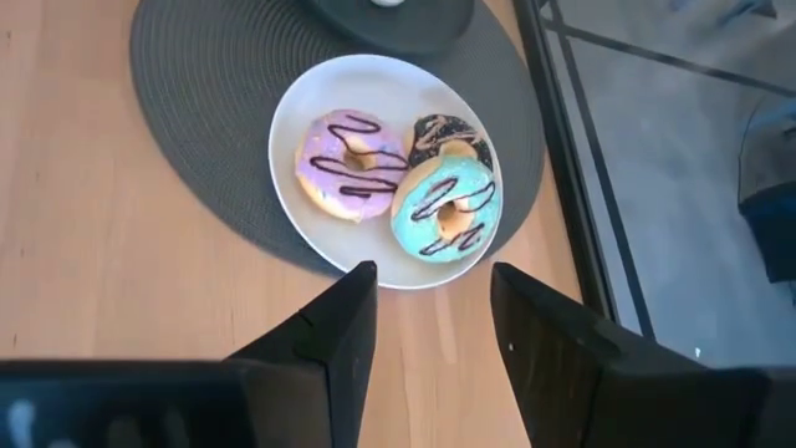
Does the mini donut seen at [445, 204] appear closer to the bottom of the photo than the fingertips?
no
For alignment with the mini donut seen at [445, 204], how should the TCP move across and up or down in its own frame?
right by 0.8in, down by 1.3in
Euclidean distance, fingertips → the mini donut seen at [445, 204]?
7.3in
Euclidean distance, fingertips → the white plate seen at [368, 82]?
10.7in
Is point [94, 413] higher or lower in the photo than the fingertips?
lower
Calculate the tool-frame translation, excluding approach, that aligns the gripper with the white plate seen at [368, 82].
left by 1.5in, up by 1.9in
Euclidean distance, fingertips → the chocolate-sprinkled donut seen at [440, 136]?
9.5in
